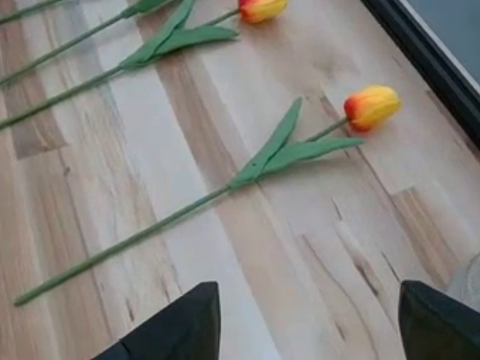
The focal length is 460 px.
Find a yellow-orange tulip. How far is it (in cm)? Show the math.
Position in the image: (373, 104)
Edges: (348, 119), (397, 95)
Size in the image = √((397 - 348)² + (119 - 95)²) = 55 px
True size ≈ 4.4 cm
Depth = focal length × true size / size in the image = 460 × 4.4 / 55 = 36.8 cm
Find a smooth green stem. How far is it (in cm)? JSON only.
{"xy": [84, 265], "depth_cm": 32.3}
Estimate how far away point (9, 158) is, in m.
0.365
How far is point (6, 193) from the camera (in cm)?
35.0
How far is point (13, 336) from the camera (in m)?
0.299
